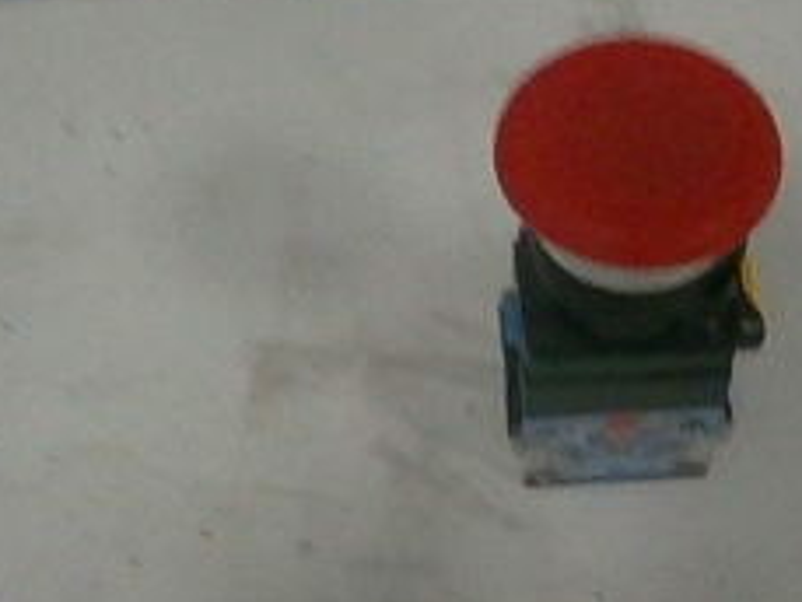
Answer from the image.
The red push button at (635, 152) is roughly 0.037 metres across.
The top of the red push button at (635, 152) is 0.077 metres above the work surface.
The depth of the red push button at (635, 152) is 0.182 metres.
